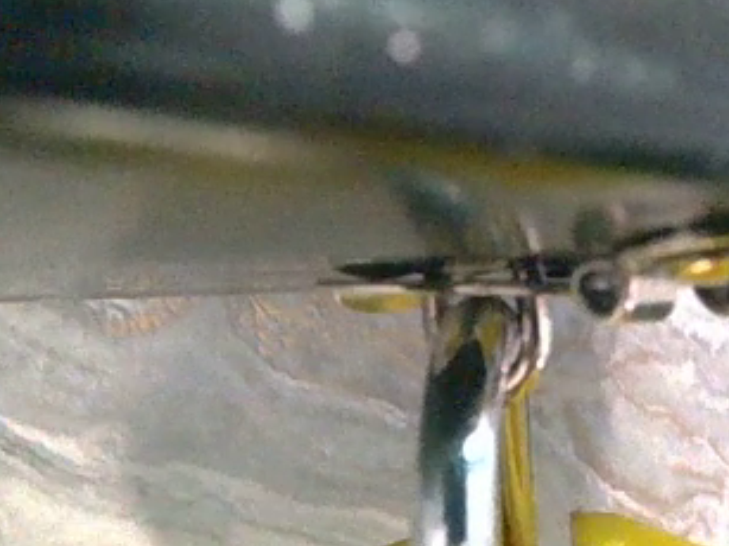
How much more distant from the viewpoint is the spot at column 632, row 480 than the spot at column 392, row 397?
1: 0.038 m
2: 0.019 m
1
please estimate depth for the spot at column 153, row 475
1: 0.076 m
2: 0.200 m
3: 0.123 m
3
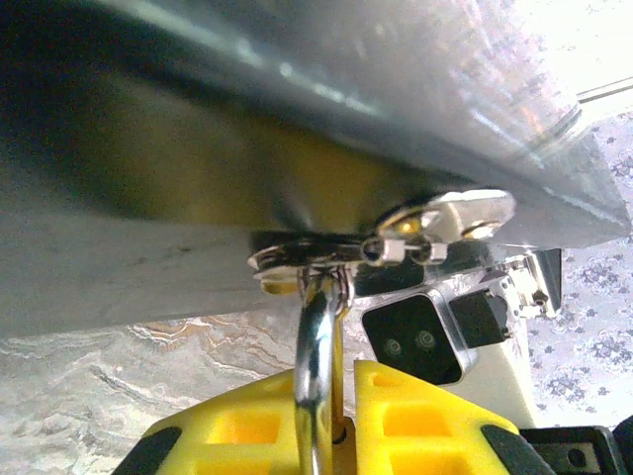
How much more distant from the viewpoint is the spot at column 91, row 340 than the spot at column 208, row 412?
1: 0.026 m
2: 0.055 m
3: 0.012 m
2
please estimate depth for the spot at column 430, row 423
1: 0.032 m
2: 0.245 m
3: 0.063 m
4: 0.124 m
3
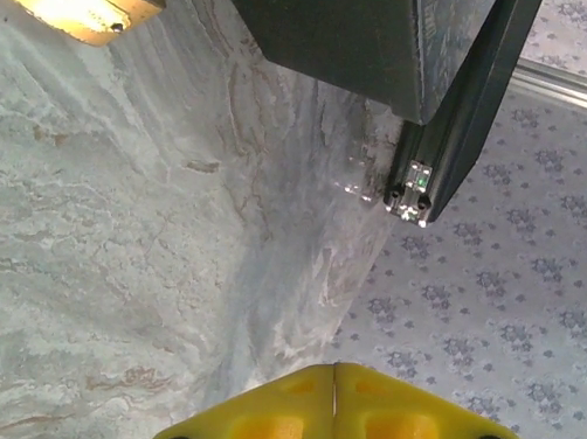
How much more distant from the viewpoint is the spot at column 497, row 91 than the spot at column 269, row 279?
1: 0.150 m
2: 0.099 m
1
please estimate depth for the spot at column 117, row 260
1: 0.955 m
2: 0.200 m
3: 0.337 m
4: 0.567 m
2
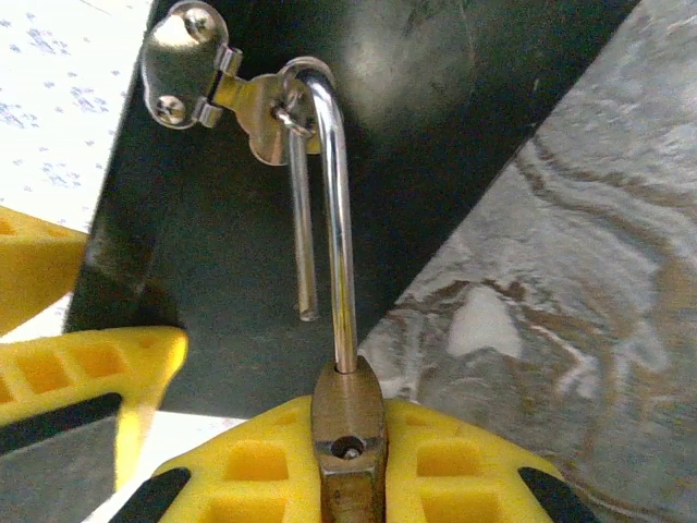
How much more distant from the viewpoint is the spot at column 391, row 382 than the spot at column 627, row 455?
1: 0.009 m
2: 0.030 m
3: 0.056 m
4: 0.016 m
3
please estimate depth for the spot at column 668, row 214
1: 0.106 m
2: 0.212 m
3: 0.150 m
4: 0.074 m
4
